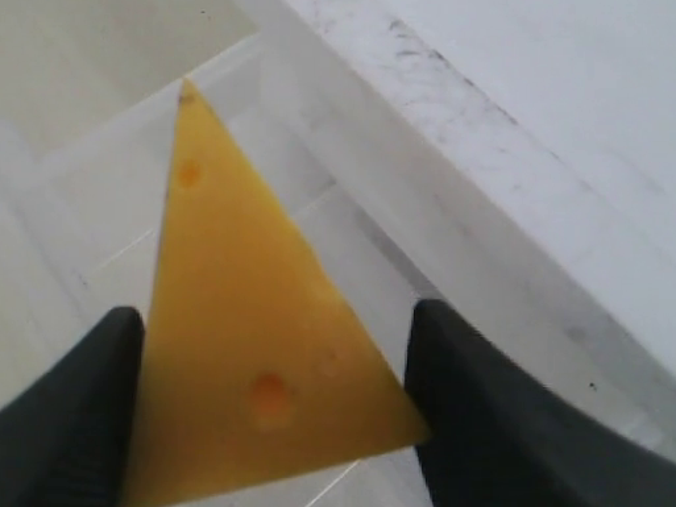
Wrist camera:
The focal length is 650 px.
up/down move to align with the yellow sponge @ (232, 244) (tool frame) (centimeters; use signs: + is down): -1.9
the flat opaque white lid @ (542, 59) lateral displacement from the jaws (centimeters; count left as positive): -6.5
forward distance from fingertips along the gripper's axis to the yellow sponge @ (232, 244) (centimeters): 0.6
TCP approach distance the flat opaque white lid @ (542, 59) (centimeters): 5.4
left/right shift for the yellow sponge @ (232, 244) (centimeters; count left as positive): +0.7
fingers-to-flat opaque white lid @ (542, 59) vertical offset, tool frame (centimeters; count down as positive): -4.4
